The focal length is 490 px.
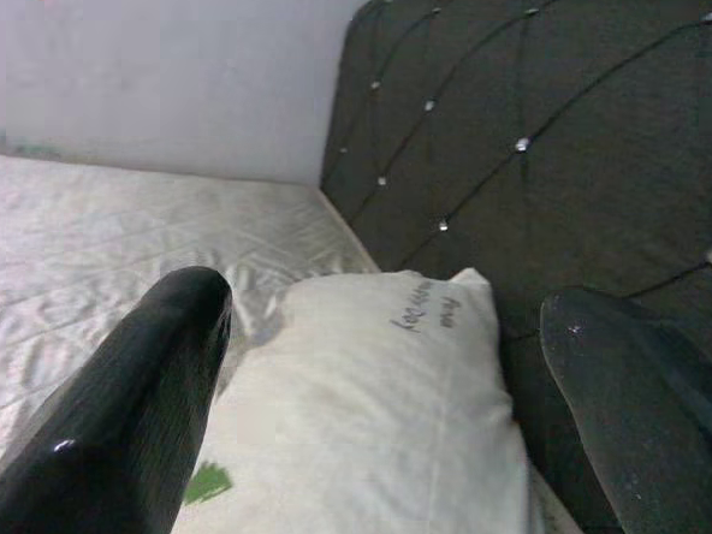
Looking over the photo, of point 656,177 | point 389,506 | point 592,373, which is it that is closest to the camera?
point 592,373

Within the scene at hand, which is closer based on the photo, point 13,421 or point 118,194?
point 13,421

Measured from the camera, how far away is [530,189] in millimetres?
629

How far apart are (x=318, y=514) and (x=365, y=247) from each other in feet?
2.58

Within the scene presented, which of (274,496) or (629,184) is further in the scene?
(629,184)

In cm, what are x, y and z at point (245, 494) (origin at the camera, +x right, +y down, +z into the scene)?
(-7.8, 16.2, 34.7)

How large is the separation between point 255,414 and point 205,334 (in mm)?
355

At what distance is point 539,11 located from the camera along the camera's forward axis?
0.67m

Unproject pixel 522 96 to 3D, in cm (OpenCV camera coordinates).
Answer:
(22.2, -22.7, 65.2)

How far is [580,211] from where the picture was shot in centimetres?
55.7

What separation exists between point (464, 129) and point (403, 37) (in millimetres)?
325

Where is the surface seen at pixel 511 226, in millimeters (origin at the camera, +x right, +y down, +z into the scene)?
(210, -54, 659)

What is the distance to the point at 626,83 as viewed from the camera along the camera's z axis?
51.8 centimetres

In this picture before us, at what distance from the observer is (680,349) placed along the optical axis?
2.74 inches

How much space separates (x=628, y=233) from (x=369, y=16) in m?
0.89

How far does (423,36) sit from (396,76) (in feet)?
0.33

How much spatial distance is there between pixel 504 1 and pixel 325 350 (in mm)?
616

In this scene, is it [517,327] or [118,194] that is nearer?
[517,327]

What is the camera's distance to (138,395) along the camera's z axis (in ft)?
0.20

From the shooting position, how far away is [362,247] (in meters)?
1.09

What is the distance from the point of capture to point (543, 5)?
0.68 metres

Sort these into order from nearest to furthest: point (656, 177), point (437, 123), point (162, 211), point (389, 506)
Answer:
point (389, 506) → point (656, 177) → point (437, 123) → point (162, 211)

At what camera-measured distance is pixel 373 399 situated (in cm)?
42.1
